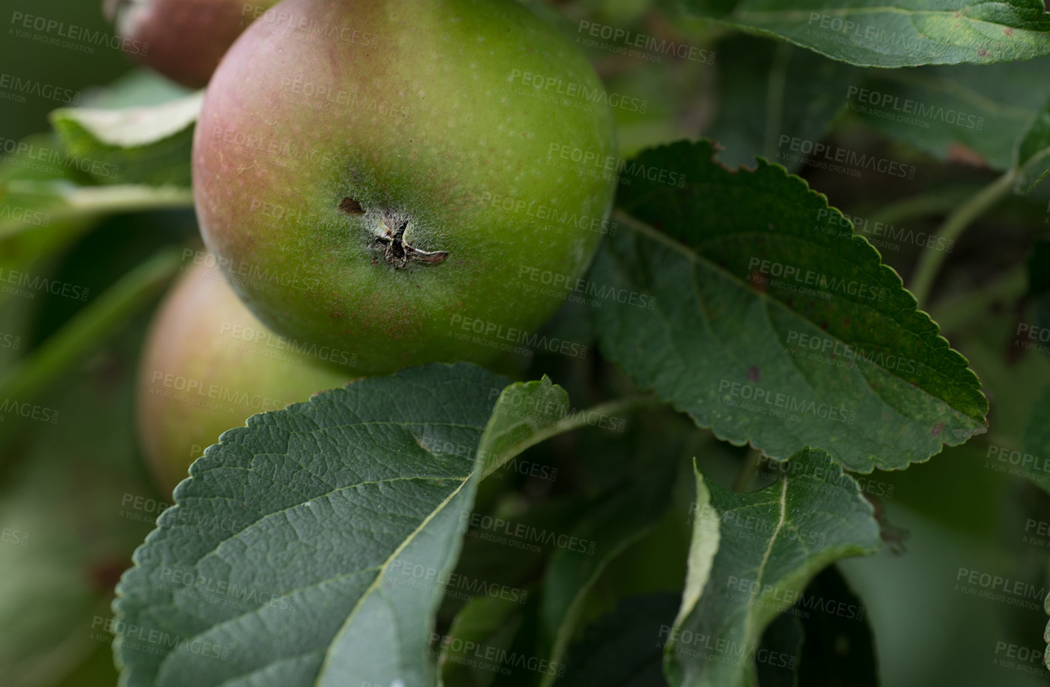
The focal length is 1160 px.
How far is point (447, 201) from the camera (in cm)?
15.2
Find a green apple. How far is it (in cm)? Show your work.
Location: (215, 373)
Opposite edges: (140, 436), (268, 329)
Size in pixels = √((268 − 140)² + (436 − 329)²) = 167 px
Physical size ≈ 2.8 cm
Depth = focal length × physical size ÷ size in pixels = 1160 × 2.8 ÷ 167 = 19.4 cm
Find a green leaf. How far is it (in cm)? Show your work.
Location: (774, 318)
Opposite edges: (620, 205), (963, 441)
Size in pixels = √((963 − 620)² + (441 − 205)²) = 416 px
Physical size ≈ 6.0 cm
Depth = focal length × physical size ÷ size in pixels = 1160 × 6.0 ÷ 416 = 16.7 cm
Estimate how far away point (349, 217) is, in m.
0.154
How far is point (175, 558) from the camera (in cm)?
14.3
